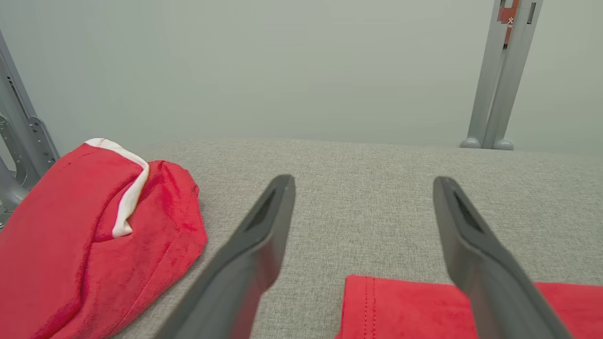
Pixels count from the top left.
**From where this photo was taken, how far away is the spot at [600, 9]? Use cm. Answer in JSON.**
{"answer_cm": 49.9}

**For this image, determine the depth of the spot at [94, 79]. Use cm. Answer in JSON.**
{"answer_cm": 79.0}

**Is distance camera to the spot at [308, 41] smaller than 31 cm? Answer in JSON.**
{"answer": false}

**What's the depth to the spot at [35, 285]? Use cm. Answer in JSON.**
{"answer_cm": 21.4}

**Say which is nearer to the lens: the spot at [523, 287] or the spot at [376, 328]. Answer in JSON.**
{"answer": "spot at [523, 287]"}

